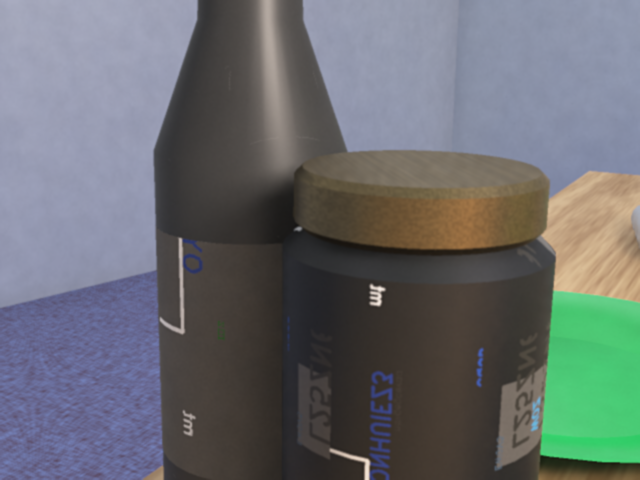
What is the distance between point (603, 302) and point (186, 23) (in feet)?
9.04

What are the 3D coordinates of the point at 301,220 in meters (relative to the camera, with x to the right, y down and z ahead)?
(-0.004, -0.005, 0.209)

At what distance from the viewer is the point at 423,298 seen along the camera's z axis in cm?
19.0

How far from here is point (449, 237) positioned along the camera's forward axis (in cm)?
19.0

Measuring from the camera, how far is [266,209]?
0.25 meters

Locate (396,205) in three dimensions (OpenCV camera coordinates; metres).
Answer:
(0.016, -0.007, 0.189)

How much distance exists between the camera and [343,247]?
200 millimetres

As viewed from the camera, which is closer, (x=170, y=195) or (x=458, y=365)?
(x=458, y=365)

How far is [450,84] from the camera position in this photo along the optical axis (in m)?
4.38

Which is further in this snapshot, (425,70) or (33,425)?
(425,70)

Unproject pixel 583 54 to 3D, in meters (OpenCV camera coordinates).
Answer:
(1.174, -0.826, 3.934)

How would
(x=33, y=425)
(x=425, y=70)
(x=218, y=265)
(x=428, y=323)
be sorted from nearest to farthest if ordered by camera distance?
(x=428, y=323), (x=218, y=265), (x=33, y=425), (x=425, y=70)

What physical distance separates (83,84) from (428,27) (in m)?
1.91

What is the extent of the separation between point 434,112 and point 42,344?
8.110ft

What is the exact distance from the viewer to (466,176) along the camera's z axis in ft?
0.67

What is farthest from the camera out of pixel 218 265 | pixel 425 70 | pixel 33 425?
pixel 425 70

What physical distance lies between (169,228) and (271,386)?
0.06 metres

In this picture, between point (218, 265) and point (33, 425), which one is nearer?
point (218, 265)

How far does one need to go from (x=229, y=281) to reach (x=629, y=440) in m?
0.21

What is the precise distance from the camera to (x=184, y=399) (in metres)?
0.27

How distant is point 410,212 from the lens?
7.44 inches

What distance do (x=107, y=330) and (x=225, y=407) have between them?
237.1 centimetres

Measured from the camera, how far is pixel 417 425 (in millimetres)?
197
